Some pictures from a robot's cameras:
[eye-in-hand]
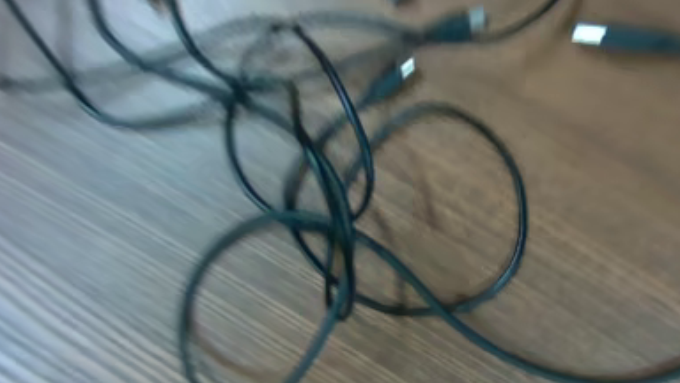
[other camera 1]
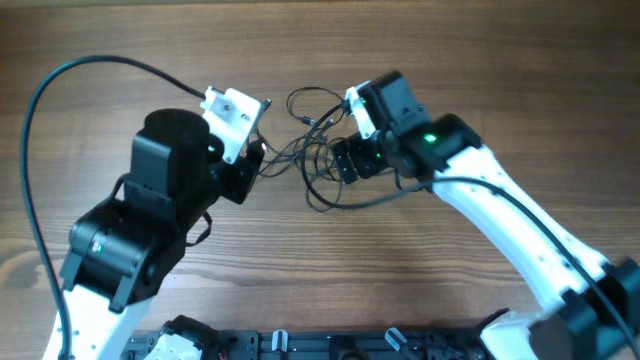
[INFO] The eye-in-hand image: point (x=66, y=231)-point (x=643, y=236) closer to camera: Point (x=643, y=236).
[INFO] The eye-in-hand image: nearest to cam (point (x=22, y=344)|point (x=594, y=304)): Point (x=594, y=304).
